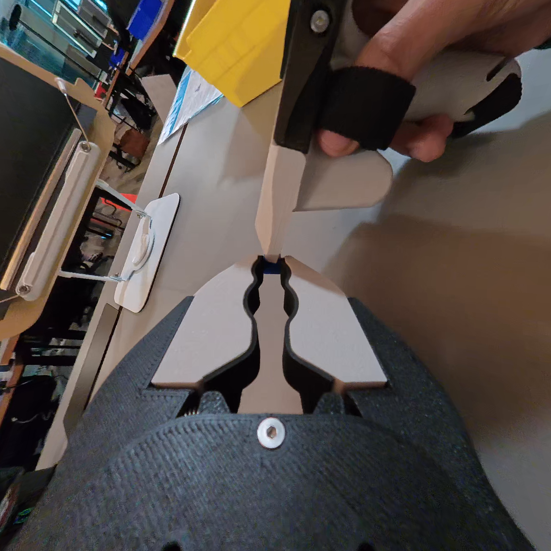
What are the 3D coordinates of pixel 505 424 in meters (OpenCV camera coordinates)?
(0.104, 0.067, 0.105)

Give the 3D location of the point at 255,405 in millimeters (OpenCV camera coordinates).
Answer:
(-16, 108, 192)

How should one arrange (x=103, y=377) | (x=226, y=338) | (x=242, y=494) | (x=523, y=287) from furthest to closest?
(x=103, y=377), (x=523, y=287), (x=226, y=338), (x=242, y=494)

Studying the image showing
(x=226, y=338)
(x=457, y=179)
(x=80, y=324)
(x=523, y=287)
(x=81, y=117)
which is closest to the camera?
(x=226, y=338)

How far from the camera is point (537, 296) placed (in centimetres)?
10.9

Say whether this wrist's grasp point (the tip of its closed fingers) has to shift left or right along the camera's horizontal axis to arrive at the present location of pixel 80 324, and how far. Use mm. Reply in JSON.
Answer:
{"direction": "left", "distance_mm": 1612}

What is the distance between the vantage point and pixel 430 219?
148mm

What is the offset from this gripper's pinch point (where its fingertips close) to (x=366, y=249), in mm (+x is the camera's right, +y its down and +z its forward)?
(68, -10, 26)

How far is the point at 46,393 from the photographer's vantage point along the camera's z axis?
140.5 centimetres

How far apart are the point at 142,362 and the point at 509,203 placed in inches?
7.40

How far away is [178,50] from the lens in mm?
296

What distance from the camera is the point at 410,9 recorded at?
0.260 ft

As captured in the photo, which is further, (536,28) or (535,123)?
(535,123)

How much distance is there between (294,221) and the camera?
8.83 inches

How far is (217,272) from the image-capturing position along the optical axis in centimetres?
28.1

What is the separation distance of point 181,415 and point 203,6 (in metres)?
0.489

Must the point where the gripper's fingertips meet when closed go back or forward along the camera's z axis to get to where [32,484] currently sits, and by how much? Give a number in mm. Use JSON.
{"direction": "forward", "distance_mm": 251}

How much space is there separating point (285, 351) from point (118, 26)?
4364 mm

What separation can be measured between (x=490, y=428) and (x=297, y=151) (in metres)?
0.152

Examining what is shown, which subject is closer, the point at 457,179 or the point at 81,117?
the point at 457,179

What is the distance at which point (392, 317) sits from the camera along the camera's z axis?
14.6cm

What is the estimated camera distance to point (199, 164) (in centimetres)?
40.6

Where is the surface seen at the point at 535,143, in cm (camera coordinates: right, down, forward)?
(14.2, -7.2, 12.6)

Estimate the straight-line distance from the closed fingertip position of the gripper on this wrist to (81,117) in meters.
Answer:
0.352

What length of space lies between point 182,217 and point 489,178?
383mm

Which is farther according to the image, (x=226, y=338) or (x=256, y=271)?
(x=256, y=271)

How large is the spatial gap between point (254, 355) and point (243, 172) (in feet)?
0.941
